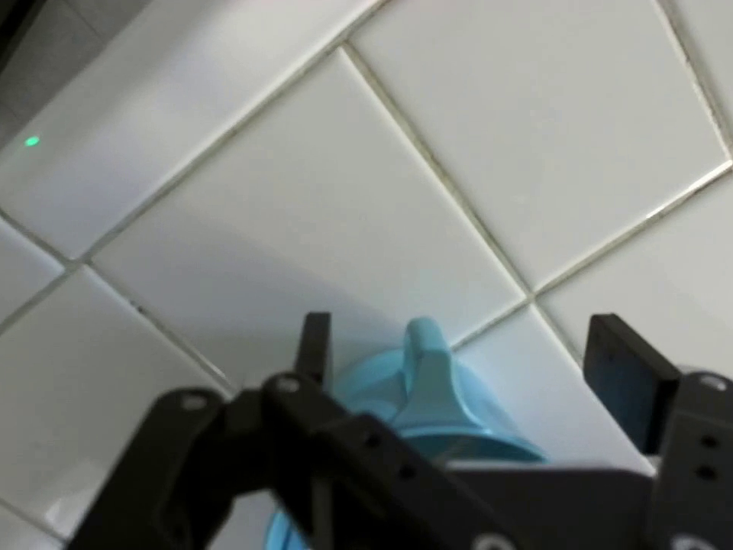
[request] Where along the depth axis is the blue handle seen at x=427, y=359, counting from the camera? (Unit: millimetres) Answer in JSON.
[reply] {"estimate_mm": 183}
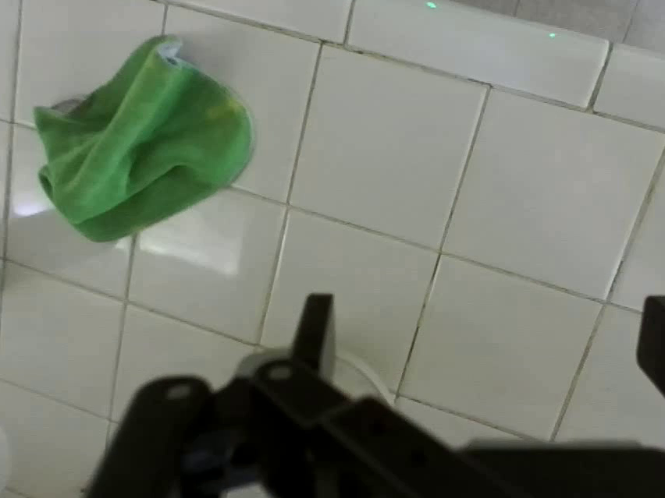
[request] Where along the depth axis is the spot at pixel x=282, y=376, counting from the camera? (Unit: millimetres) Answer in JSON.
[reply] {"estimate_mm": 115}
